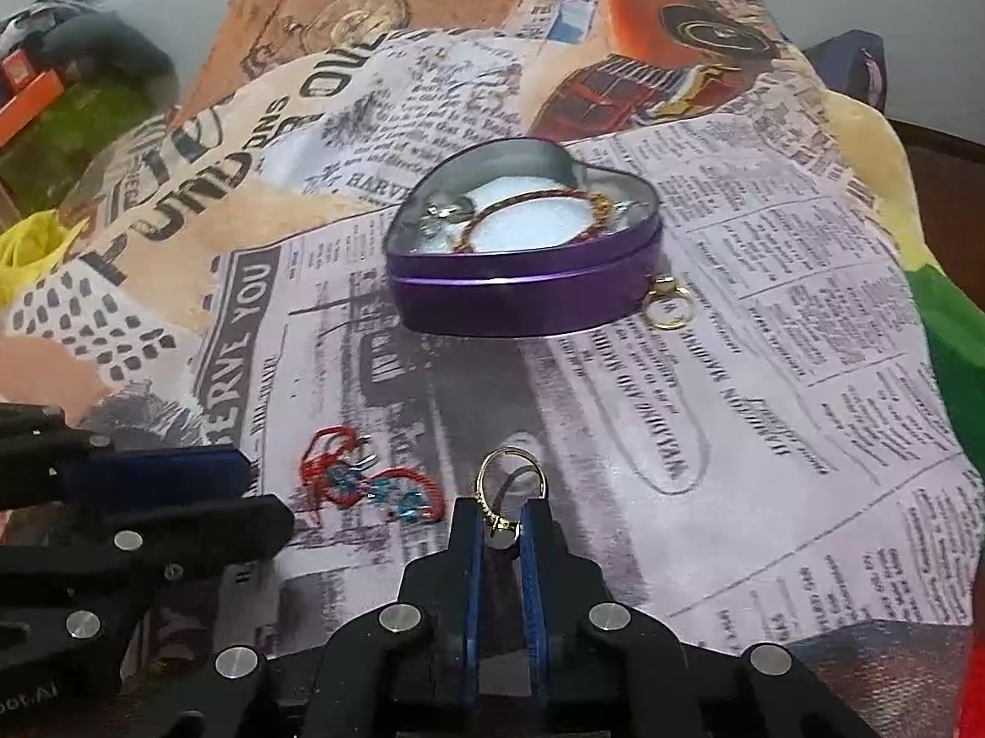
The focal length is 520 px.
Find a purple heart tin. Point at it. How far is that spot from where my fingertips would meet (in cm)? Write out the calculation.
Where the fingertips would meet: pixel (496, 532), depth ≈ 12.9 cm
Purple heart tin: pixel (576, 285), depth ≈ 16.4 cm
Forward = object depth - fingertip depth = 16.4 - 12.9 = 3.5 cm
Right of the fingertips ≈ 2.6 cm
Down from the fingertips ≈ -6.9 cm
Distance = sqrt(forward^2 + right^2 + down^2) = sqrt(3.5^2 + 2.6^2 + (-6.9)^2) = 8.2 cm
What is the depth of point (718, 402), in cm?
14.1
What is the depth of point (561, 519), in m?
0.13
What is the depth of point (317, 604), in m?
0.12
